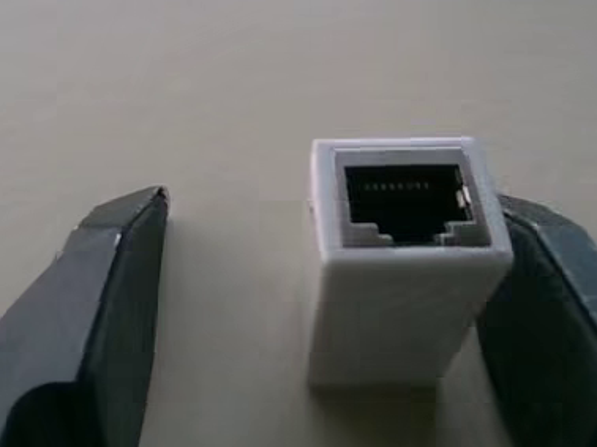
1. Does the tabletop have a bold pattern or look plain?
The tabletop looks plain, with no bold pattern.
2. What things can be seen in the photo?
White network coupler, two dark gripper fingers, pale surface
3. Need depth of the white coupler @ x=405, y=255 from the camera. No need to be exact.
71 millimeters
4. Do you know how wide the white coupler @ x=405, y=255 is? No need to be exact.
22 millimeters
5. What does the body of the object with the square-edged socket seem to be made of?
White plastic
